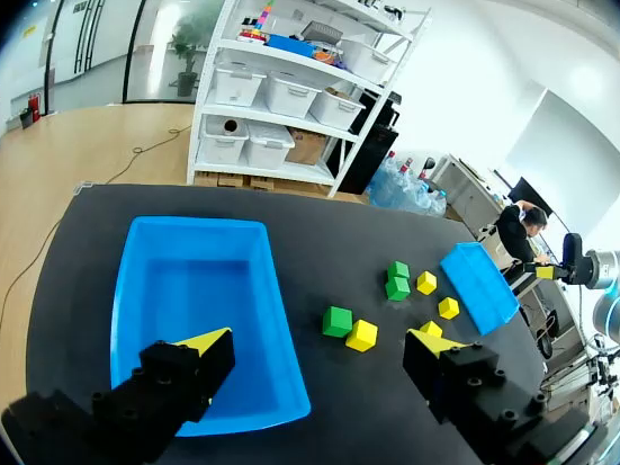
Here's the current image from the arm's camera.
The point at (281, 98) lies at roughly 1255 mm from the camera.
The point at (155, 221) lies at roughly 234 mm from the camera.
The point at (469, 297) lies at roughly 438 mm from the camera.
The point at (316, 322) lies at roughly 303 mm from the camera.
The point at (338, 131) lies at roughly 1487 mm from the camera.
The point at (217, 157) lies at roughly 1396 mm from the camera.
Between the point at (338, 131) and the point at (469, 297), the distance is 1349 mm.
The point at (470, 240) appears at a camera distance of 743 mm.
